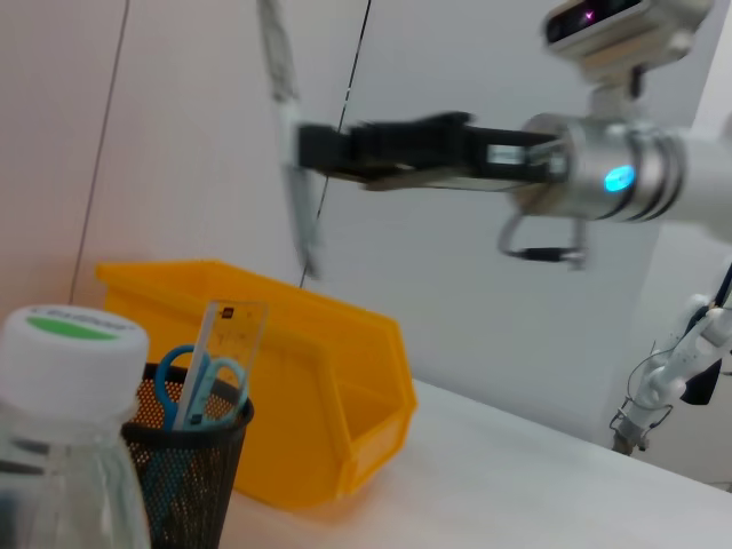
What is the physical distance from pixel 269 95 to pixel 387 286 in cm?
29.0

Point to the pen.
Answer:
(292, 172)

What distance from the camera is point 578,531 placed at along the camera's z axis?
0.544 m

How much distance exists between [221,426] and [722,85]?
2376 millimetres

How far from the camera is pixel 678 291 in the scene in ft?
7.442

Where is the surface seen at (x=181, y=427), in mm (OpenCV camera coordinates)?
(-78, 66, 310)

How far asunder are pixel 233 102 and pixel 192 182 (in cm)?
8.9

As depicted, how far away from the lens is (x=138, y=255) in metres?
0.608

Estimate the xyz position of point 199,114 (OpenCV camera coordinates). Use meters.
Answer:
(-0.142, -0.145, 0.626)

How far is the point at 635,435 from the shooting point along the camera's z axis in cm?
195.3

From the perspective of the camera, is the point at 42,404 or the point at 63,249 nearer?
the point at 42,404

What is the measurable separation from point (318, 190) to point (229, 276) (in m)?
0.325

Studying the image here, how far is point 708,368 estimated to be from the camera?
1.860 meters

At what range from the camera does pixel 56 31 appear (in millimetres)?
465

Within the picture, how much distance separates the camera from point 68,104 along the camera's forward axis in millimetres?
491

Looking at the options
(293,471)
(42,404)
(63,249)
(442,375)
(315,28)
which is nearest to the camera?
(42,404)

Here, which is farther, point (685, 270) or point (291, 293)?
point (685, 270)

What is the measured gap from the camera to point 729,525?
0.634 m
